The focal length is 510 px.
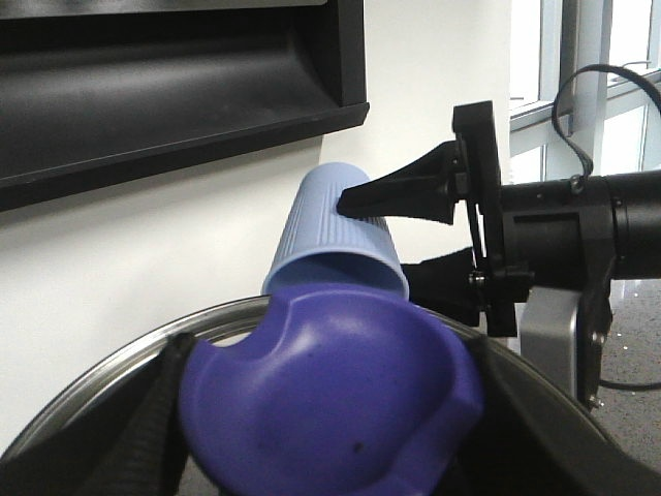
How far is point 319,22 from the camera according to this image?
48.6 centimetres

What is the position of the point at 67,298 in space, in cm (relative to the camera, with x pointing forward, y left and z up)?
(44.2, 22.7, -6.1)

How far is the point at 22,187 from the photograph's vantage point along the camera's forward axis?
341 millimetres

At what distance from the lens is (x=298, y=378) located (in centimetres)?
11.0

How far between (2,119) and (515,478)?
0.384 metres

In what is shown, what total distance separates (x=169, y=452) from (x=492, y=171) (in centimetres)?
20.5

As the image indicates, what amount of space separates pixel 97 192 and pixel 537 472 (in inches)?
17.12

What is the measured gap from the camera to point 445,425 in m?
0.099

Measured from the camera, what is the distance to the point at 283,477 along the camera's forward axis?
0.097m

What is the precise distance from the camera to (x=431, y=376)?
108mm

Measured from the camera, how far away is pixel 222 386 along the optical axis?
10.5cm

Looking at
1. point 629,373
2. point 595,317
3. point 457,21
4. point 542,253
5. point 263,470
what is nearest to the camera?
point 263,470

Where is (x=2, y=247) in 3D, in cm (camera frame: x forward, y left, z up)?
(40.3, 25.8, -1.6)

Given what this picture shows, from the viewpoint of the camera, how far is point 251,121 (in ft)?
1.510

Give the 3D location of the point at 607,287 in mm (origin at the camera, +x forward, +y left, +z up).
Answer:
(238, -128, -28)

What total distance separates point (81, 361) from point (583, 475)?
0.474 m

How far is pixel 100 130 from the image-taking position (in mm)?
385

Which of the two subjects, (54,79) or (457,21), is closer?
(54,79)

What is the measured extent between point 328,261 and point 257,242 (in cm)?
24.3

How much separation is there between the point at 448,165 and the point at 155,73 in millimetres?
273

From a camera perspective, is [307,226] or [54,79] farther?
[54,79]

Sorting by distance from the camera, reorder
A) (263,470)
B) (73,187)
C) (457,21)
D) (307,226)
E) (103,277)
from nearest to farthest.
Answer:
(263,470), (307,226), (73,187), (103,277), (457,21)

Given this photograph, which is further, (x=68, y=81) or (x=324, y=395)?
(x=68, y=81)
